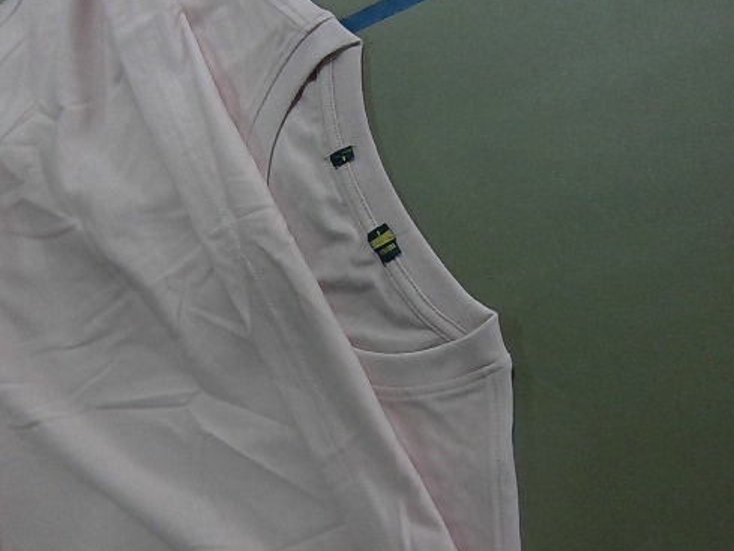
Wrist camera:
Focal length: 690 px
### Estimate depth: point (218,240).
14.4 in.

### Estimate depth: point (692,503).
11.0 in.

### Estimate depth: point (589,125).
12.0 in.

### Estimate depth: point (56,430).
15.8 in.

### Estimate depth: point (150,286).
15.1 in.

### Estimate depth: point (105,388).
15.4 in.

